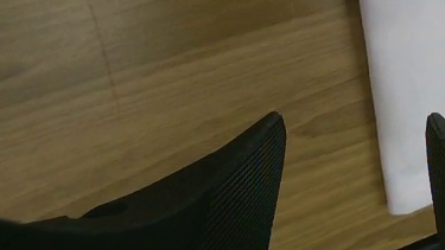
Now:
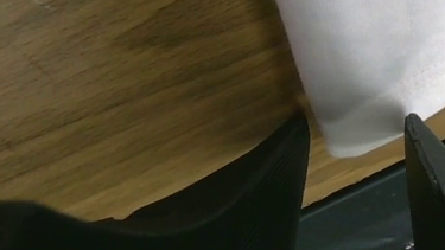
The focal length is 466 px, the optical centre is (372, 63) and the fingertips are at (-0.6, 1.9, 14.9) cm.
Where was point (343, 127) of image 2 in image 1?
[401, 188]
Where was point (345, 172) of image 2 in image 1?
[387, 240]
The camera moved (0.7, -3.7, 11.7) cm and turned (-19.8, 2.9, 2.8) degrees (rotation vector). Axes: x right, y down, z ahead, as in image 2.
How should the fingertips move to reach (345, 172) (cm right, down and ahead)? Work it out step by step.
Match in image 1: (387, 240)
Lens distortion: small
Corrected for the turn = (387, 240) rotated by (19.8, -2.9, -2.8) degrees = (367, 71)
Shift in y = 71 - 172 = -101 px
Pixels from centre = 71 - 63 = 8 px
Depth = (focal length · move down - pixels from centre · move ahead) / shift = (466 · (-3.7) - 8 · 11.7) / (-101) = (-1724.2 - 93.6) / (-101) = -1817.8 / (-101) = 18.0 cm
Right of the camera = (x - centre x) · depth / focal length = (345 - 372) · 18.0 / 466 = -1.0 cm
Down from the camera = (y - centre y) · depth / focal length = (172 - 63) · 18.0 / 466 = 4.2 cm
Offset = (right, down, depth) - fingertips = (-1.0, 4.2, 18.0) - (-0.6, 1.9, 14.9) = (-0.4, 2.3, 3.1) cm
Would closing now pinch that exact spot? no
